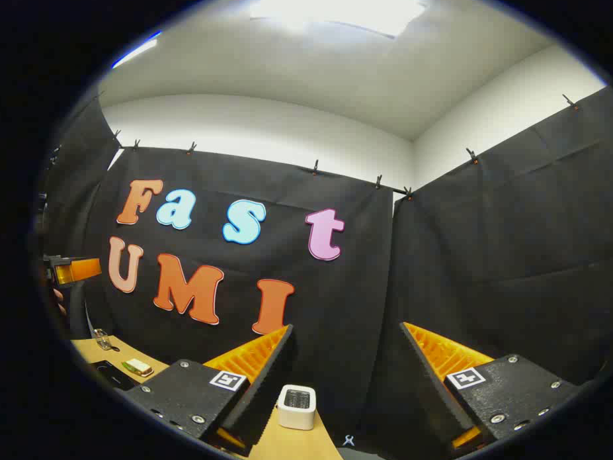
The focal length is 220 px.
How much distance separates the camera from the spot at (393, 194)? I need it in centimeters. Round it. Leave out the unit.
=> 105
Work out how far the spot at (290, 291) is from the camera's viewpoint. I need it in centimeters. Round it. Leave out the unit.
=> 86
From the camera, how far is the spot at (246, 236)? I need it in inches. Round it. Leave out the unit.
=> 35
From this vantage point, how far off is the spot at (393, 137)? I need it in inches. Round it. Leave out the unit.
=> 82
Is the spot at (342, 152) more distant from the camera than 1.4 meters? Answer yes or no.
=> Yes
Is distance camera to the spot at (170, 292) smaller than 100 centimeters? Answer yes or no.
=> Yes
